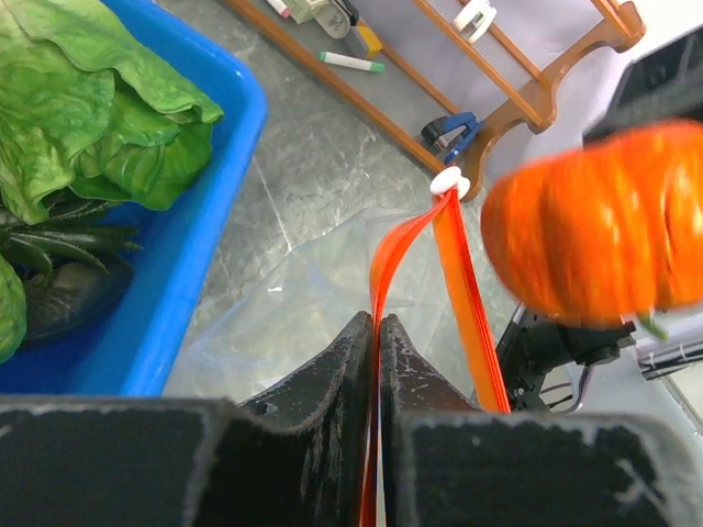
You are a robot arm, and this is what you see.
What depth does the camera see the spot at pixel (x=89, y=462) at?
About 0.034 m

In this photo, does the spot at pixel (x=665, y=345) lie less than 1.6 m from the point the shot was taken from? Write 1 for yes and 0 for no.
1

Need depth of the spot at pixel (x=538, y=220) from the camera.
About 0.132 m

